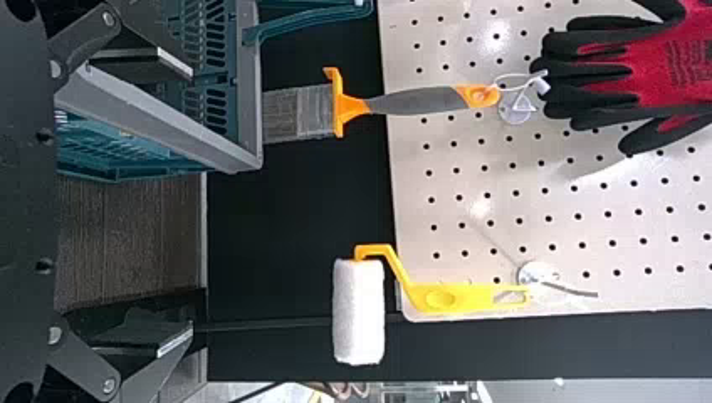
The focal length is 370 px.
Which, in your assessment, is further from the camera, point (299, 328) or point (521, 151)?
point (299, 328)

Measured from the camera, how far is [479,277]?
37.7 cm

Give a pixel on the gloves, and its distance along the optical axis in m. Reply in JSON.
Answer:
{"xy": [647, 71], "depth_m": 0.299}

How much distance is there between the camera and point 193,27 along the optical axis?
37.9cm

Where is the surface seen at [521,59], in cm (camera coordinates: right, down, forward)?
(17.0, -14.9, 38.6)

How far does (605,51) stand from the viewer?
0.309 metres

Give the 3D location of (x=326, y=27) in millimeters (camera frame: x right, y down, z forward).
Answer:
(-48, -234, 494)

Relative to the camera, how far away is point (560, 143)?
382 mm

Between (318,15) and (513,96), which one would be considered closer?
(318,15)

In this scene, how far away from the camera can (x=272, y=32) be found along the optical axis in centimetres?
36.7

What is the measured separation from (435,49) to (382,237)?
8.67 inches

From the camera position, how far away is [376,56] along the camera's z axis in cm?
48.1

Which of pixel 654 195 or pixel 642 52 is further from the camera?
pixel 654 195

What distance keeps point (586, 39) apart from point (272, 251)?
39.8cm

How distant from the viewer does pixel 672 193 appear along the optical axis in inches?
14.30

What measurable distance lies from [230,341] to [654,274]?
483mm

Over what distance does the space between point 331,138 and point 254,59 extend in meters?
0.129

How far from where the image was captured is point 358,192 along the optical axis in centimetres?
44.6
